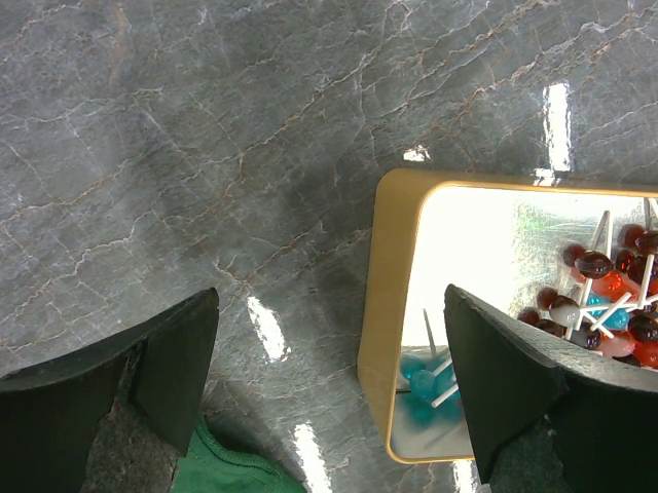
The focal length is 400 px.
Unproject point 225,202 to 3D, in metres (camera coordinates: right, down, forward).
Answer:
(-0.046, -0.019, 0.170)

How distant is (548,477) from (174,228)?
0.499 feet

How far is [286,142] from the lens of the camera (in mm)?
167

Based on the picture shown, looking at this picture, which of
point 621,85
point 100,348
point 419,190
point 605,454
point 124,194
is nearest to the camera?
point 605,454

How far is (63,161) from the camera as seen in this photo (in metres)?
0.155

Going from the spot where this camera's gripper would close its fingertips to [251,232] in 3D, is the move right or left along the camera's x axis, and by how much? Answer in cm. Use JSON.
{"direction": "left", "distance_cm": 3.5}

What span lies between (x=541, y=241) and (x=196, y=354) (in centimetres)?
16.9

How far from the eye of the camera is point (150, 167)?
6.33 inches

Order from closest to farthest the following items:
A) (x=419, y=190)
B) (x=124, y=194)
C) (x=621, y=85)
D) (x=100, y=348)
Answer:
(x=100, y=348) < (x=419, y=190) < (x=124, y=194) < (x=621, y=85)

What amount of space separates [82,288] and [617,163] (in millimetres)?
254

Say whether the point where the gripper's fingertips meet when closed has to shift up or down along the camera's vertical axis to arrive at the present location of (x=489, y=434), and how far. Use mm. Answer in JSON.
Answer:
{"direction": "down", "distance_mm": 31}

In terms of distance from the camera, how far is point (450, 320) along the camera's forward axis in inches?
5.59

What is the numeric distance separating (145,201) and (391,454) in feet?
0.465

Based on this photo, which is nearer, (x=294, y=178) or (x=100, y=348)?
(x=100, y=348)

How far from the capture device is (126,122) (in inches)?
6.09

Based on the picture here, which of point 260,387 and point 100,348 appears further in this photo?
point 260,387

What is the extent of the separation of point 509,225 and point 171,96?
16.1 cm

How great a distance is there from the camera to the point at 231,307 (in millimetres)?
184

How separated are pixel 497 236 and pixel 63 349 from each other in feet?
0.677

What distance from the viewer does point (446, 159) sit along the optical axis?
181mm

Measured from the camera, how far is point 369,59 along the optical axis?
16.3cm

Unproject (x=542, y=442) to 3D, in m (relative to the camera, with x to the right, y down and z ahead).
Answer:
(0.041, 0.038, 0.079)

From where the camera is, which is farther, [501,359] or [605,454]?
[501,359]

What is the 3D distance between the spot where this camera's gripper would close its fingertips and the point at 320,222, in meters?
0.043

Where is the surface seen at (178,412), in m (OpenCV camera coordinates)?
(-0.043, 0.046, 0.111)

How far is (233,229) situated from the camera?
0.174 meters

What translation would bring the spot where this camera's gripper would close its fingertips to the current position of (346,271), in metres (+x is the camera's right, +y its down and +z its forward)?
(0.007, -0.008, 0.039)
